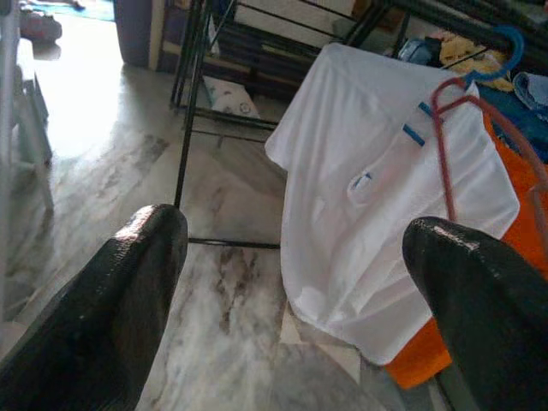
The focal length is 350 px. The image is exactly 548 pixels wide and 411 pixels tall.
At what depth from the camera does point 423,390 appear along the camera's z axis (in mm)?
998

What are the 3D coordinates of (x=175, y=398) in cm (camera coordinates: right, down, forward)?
(-22.2, 42.5, 76.5)

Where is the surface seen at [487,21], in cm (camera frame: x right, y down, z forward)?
(25.4, -22.2, 42.1)

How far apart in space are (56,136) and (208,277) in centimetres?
77.1

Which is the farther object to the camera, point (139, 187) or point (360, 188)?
point (139, 187)

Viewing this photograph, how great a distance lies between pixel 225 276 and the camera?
1.037 m

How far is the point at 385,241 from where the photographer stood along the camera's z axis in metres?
0.572

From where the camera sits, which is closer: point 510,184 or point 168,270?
point 168,270

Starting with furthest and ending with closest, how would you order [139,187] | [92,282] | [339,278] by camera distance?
[139,187] → [339,278] → [92,282]

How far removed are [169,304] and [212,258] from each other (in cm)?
100.1

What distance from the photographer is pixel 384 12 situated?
1.149 meters

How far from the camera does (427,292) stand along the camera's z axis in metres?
0.094

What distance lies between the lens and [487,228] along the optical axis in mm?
514

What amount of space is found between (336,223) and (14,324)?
2.421 feet

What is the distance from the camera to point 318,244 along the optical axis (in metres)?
0.711

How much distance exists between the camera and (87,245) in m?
0.964

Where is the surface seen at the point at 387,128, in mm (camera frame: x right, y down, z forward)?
(174, -122, 551)

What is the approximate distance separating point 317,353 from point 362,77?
2.423ft

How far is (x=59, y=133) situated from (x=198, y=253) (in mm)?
702

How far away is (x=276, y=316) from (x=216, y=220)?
15.22 inches

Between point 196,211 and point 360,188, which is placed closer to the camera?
point 360,188

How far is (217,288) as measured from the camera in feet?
3.270

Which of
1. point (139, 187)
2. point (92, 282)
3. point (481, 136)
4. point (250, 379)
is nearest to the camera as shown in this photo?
point (92, 282)
